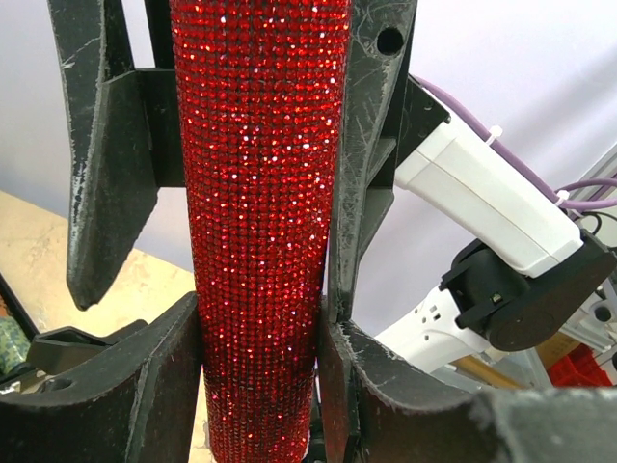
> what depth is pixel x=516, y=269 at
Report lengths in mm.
roughly 365 mm
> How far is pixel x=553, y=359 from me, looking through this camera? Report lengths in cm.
roughly 246.3 cm
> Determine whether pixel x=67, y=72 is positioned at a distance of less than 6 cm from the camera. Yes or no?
no
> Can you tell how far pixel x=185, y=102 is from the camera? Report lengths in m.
roughly 0.089 m
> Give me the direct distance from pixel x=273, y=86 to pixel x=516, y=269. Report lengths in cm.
roughly 34.3 cm
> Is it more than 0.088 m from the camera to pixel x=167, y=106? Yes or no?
yes
